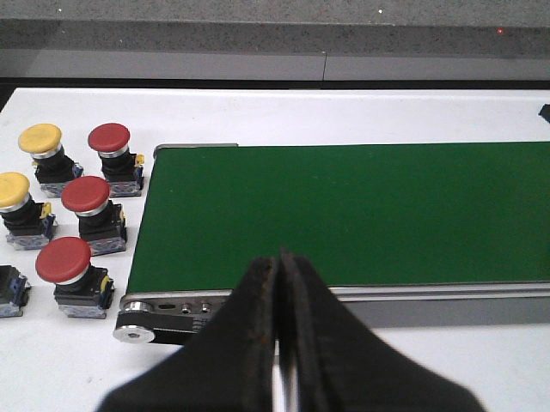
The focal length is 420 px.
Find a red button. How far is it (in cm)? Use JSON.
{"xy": [64, 259], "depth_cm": 31.0}
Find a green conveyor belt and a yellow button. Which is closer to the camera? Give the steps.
Green conveyor belt: at (442, 212), depth ≈ 35.1 cm
Yellow button: at (40, 137), depth ≈ 39.3 cm
Depths: 35.1 < 39.3
Closer to the camera: green conveyor belt
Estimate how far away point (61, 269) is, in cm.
30.6
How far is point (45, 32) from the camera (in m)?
0.51
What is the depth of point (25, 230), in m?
0.38
